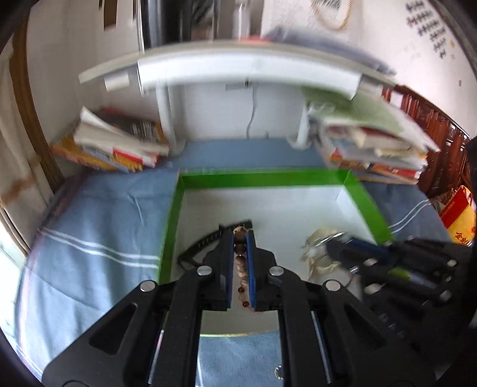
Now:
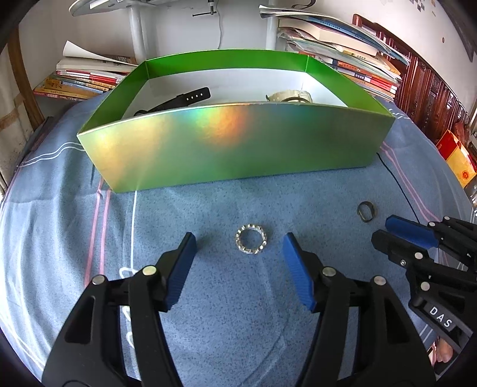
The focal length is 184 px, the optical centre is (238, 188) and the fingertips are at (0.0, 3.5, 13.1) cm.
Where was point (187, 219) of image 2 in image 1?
[242, 360]
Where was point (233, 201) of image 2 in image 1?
[274, 348]
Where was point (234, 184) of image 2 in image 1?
[274, 335]
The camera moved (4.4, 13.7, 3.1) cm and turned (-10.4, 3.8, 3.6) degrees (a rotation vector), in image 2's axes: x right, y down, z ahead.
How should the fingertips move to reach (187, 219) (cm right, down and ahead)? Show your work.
Same point in image 1: (242, 360)
Lens distortion: too large to triangulate
Depth by eye ~ 13.5 cm
Right of the camera = (x - centre x) * depth / focal length = (187 - 238) * 13.5 / 184 = -3.7 cm
Down from the camera = (y - centre y) * depth / focal length = (219 - 188) * 13.5 / 184 = 2.3 cm
Offset = (right, down, depth) - fingertips = (-3.7, 2.3, 13.5) - (0.0, 3.5, 13.1) = (-3.7, -1.2, 0.4) cm
Between the fingers? maybe
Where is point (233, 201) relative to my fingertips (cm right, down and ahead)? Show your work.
Same point in image 1: (274, 348)
Lens distortion: too large to triangulate
Depth by eye ~ 14.6 cm
Right of the camera = (x - centre x) * depth / focal length = (233 - 238) * 14.6 / 184 = -0.4 cm
Down from the camera = (y - centre y) * depth / focal length = (201 - 188) * 14.6 / 184 = 1.0 cm
Offset = (right, down, depth) - fingertips = (-0.4, 1.0, 14.6) - (0.0, 3.5, 13.1) = (-0.4, -2.5, 1.5) cm
Between the fingers? no
